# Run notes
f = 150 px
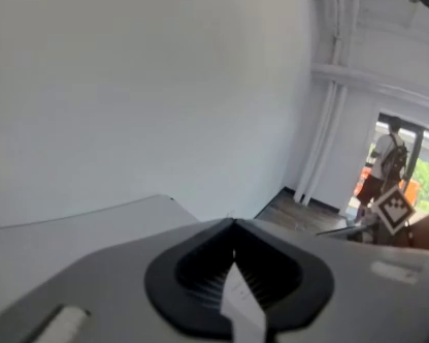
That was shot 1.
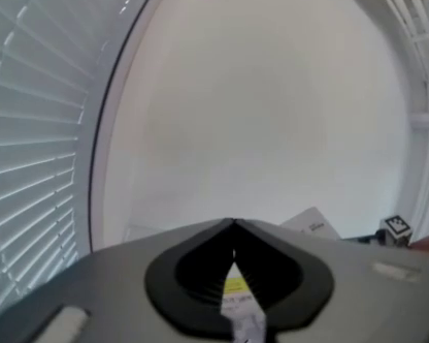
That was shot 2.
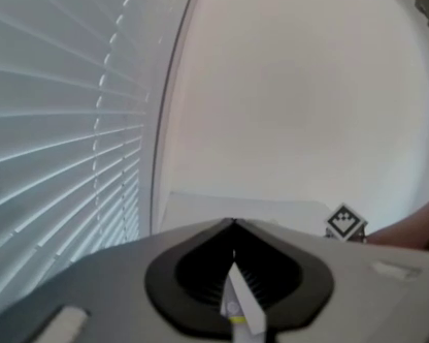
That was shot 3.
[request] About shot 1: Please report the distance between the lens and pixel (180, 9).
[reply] 27.1 cm
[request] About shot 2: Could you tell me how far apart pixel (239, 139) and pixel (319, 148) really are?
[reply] 40.5 cm
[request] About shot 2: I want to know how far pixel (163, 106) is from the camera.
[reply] 46.0 cm
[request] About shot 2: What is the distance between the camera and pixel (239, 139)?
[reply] 53.3 cm
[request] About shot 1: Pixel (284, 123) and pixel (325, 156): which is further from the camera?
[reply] pixel (325, 156)
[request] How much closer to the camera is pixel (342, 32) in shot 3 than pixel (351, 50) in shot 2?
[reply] 8.6 cm
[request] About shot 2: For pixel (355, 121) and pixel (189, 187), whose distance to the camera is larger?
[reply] pixel (355, 121)
